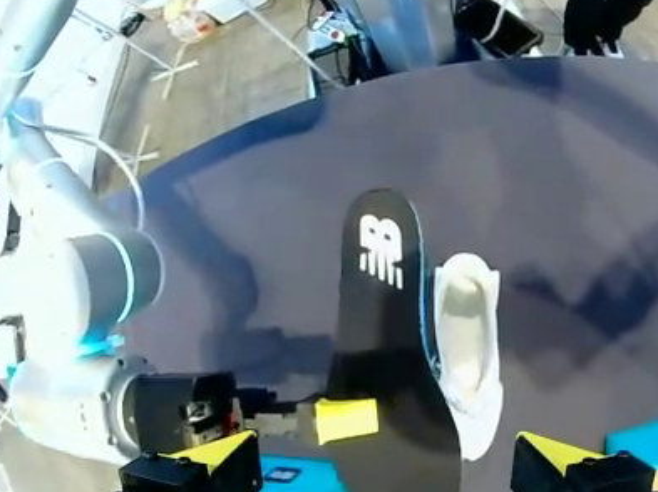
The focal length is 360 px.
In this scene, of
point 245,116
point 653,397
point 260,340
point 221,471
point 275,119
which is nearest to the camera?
point 221,471

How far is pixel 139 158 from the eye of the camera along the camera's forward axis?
6.601 feet

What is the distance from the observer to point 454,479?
17.8cm

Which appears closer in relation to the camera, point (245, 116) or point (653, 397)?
point (653, 397)

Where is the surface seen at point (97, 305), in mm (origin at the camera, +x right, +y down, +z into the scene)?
(-214, 43, 272)

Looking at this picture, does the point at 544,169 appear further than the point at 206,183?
No

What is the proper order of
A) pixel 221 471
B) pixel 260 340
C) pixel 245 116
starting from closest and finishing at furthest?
pixel 221 471, pixel 260 340, pixel 245 116

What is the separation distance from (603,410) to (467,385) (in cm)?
24.7

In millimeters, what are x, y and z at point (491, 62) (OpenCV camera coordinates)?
(262, -335, 516)

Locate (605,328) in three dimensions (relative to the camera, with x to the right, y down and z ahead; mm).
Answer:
(399, 107, 390)

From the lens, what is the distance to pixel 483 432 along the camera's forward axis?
392 millimetres

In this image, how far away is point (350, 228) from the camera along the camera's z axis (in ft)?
0.836

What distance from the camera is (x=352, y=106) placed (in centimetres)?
59.8

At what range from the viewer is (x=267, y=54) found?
1.723m

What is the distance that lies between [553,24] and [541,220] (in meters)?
1.373

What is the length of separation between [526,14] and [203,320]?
1.743 metres

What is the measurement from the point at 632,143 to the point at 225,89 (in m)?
1.875

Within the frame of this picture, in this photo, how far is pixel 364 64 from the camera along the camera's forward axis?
3.673ft

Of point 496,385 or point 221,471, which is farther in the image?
point 496,385

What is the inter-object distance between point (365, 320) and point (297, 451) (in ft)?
1.495

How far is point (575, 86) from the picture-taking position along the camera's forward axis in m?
0.454

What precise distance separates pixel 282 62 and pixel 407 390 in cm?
182.7

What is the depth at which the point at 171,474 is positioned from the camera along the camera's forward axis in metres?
0.066
